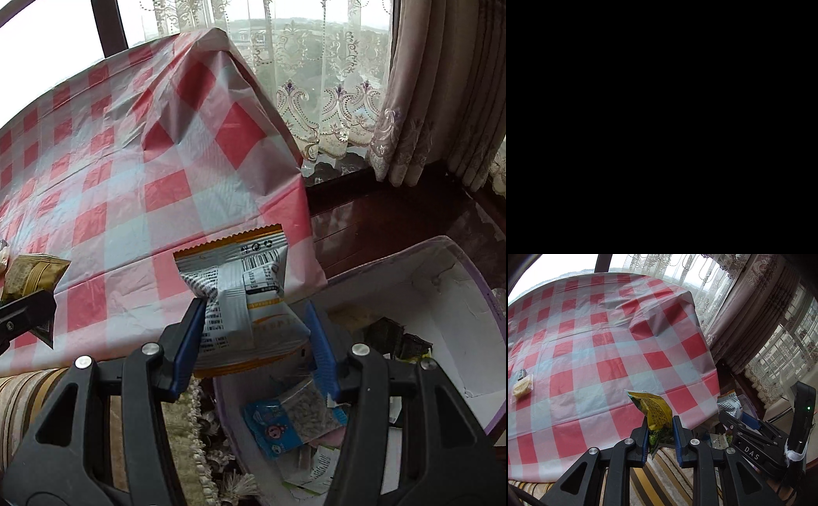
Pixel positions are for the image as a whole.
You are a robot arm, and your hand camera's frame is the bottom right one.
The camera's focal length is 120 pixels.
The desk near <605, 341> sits 10.4 in from the camera.
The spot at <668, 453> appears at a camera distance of 6.3 in.
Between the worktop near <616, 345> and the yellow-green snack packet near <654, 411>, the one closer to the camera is the yellow-green snack packet.
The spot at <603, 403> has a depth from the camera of 7.3 in.
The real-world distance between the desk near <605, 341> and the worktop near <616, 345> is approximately 1.4 in.
